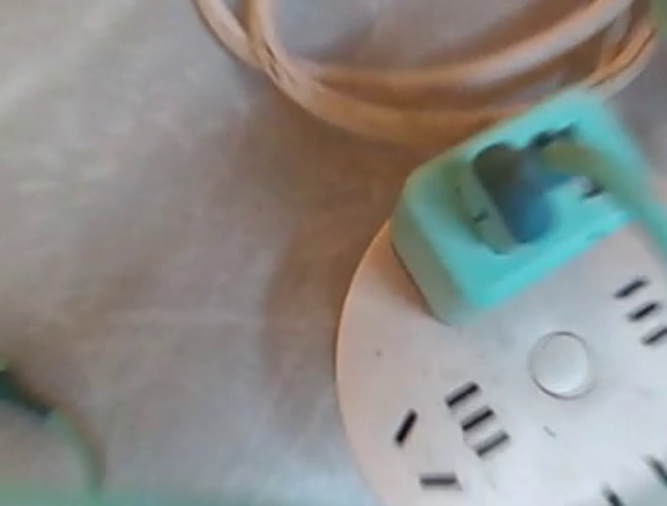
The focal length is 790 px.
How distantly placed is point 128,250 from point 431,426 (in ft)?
0.304

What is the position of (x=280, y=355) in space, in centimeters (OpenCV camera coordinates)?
(-1.4, 2.5, 19.8)

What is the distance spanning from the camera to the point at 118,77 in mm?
212

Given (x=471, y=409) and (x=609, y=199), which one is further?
(x=471, y=409)

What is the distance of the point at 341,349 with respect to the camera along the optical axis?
0.554ft

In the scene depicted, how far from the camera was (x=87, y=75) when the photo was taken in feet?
0.696

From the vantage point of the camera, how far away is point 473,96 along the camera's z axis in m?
0.206

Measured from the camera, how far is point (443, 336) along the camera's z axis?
0.168m

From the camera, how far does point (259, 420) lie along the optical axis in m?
0.196

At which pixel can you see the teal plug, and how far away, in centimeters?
(514, 203), 12.1 centimeters

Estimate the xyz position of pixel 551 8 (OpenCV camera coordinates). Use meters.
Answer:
(0.060, -0.069, 0.209)

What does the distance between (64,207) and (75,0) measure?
0.062m

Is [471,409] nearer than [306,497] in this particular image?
Yes

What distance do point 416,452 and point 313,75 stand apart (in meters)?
0.102

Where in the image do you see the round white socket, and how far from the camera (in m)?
(542, 390), 0.166 m

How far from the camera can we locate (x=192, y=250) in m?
0.204

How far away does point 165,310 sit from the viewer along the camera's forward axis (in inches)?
7.93

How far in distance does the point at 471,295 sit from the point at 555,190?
22mm

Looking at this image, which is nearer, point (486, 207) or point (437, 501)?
point (486, 207)
